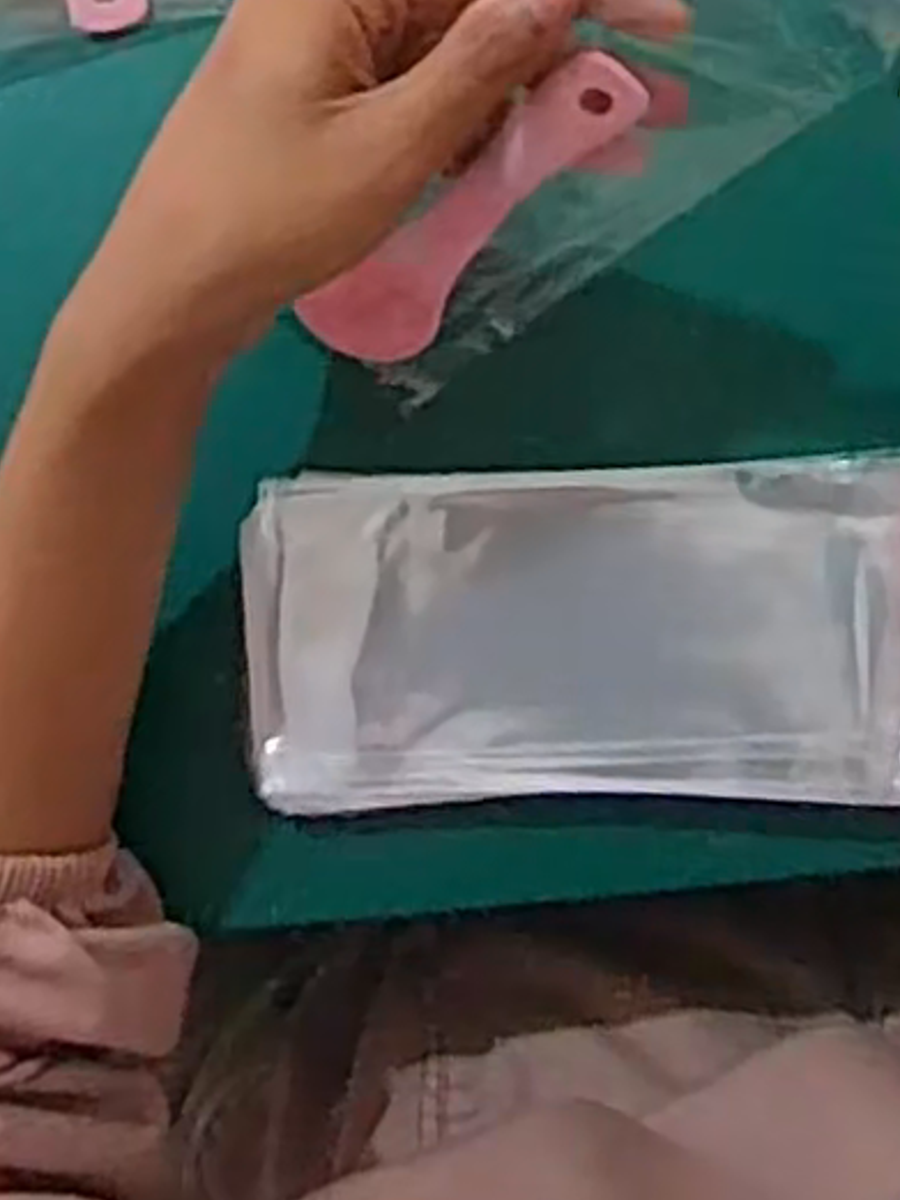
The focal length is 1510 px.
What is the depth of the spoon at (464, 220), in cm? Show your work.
Opposite edges: (332, 351), (637, 75)
Physical size across the line of sight ≈ 9.7 cm
Apparent size = √((637 - 332)² + (351 - 75)²) = 411 px
Depth = focal length · physical size / apparent size = 1510 · 9.7 / 411 = 35.6 cm
